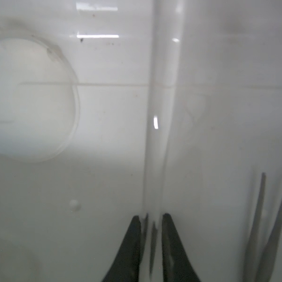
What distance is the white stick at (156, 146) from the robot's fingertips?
My estimate: 1.8 in.
